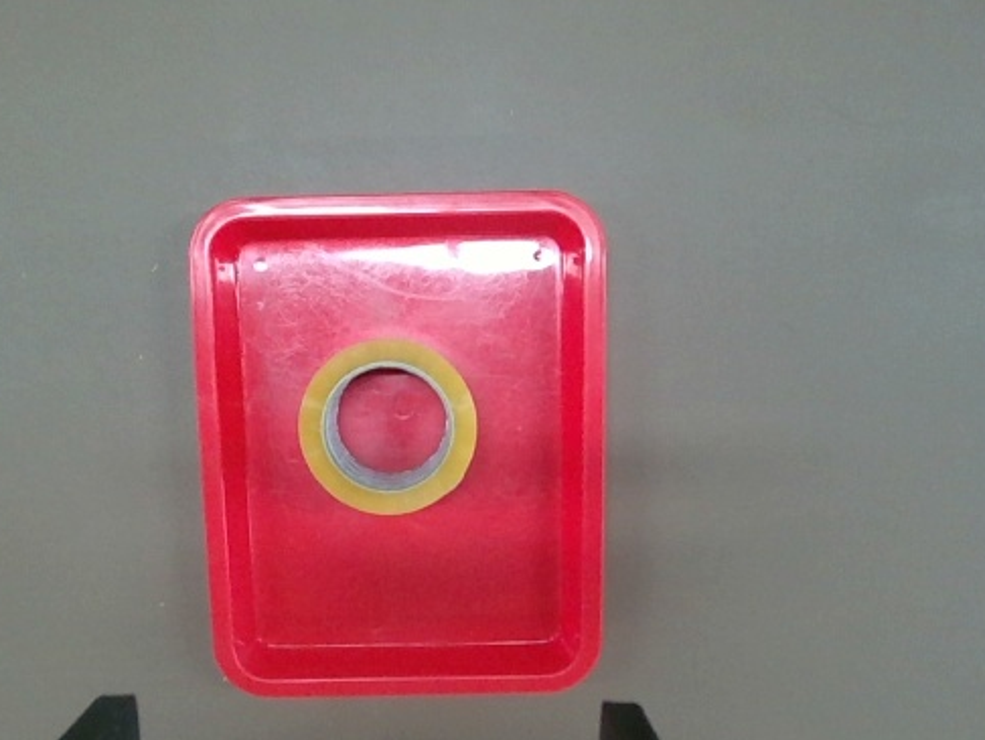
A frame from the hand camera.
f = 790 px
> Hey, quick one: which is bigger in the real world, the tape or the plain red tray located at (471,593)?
plain red tray
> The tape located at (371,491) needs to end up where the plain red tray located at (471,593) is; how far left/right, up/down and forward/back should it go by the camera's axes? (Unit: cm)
right: 6.6; down: 7.6; forward: 6.1
